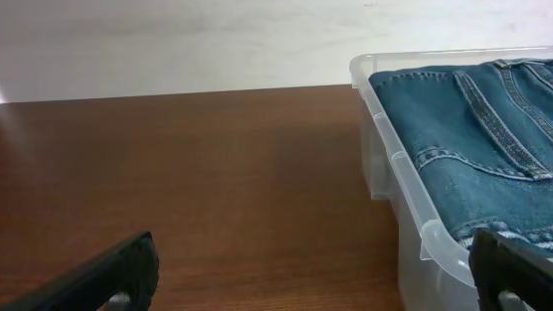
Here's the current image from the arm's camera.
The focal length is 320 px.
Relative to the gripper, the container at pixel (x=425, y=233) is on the right.
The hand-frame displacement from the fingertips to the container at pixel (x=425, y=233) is 2.0 inches right, 1.4 inches down and 1.7 inches forward.
